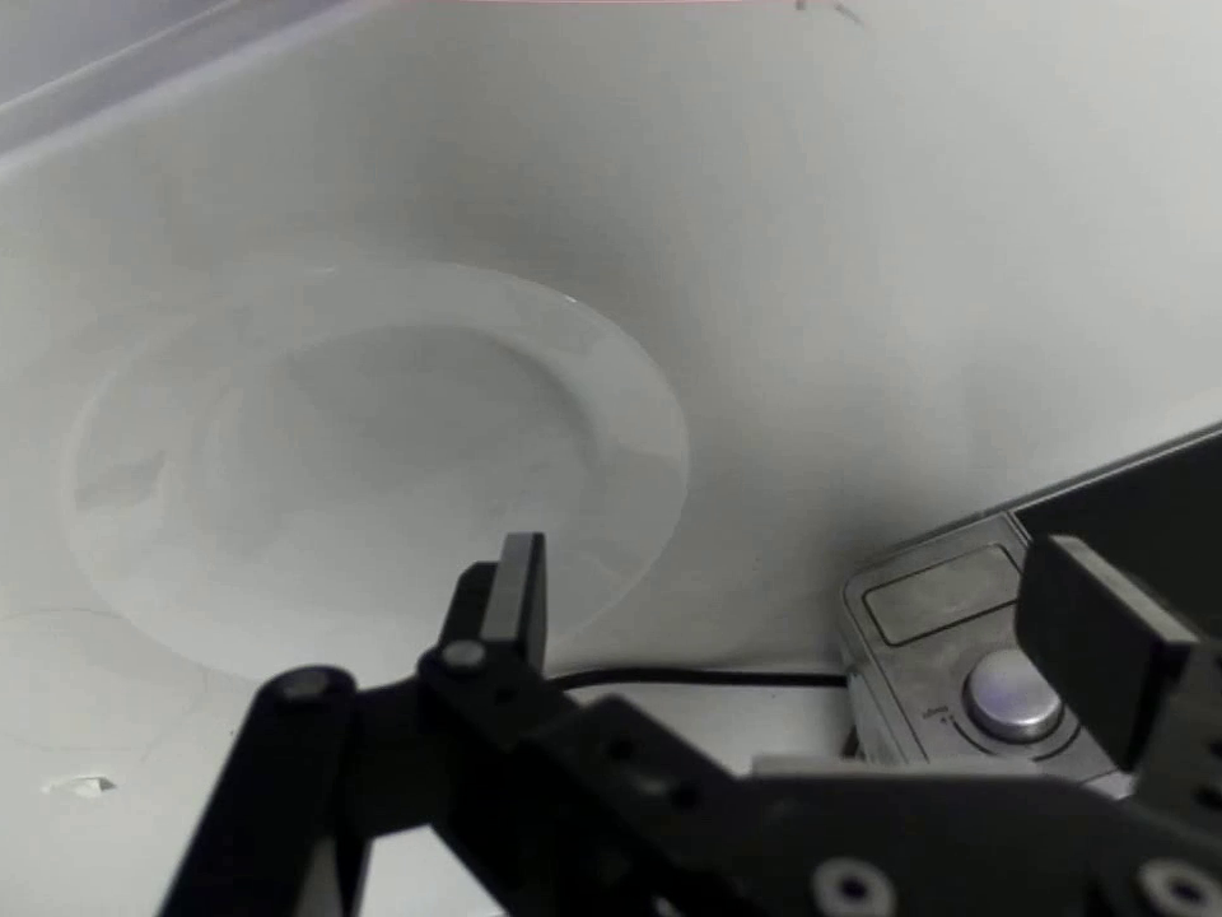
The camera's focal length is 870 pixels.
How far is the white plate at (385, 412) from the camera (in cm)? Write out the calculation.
Real size ≈ 18.9 cm
Opposite edges: (65, 459), (687, 481)
Apparent size = √((687 - 65)² + (481 - 459)²) = 622 px
Distance from the camera = focal length · real size / apparent size = 870 · 18.9 / 622 = 26.4 cm
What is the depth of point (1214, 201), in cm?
28.9
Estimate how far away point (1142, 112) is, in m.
0.257
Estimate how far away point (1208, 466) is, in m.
0.330
